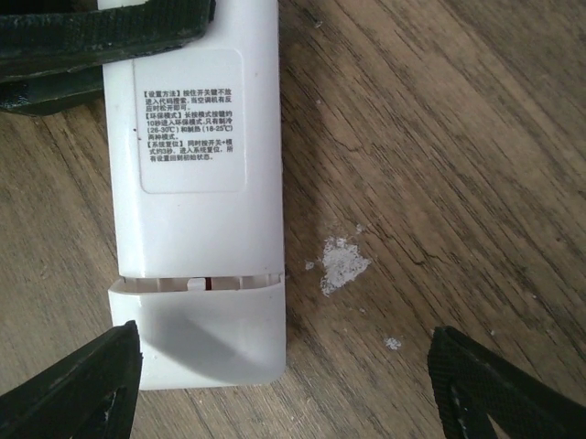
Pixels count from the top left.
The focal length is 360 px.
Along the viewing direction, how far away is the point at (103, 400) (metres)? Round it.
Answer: ~0.07 metres
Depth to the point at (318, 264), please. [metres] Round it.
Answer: ~0.13 metres
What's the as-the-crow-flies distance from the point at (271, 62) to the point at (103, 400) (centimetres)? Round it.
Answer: ~10 centimetres
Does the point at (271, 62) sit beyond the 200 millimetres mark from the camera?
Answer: nope
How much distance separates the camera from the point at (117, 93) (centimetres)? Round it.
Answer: ~11 centimetres
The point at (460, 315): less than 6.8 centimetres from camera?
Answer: nope
